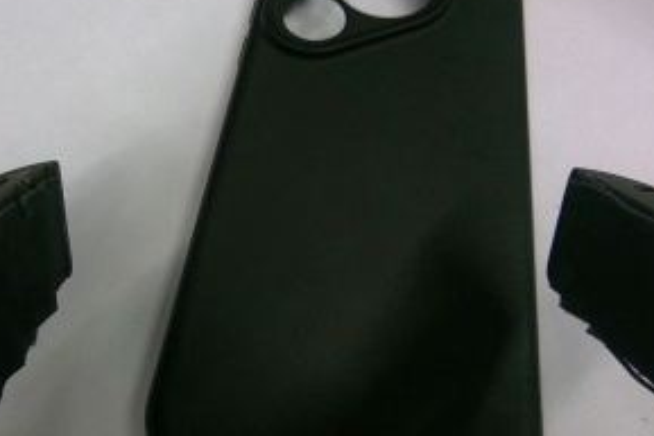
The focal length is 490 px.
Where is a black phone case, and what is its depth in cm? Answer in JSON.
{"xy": [354, 319], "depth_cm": 10.3}
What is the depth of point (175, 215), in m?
0.12
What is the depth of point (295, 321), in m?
0.10
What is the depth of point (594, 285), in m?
0.08
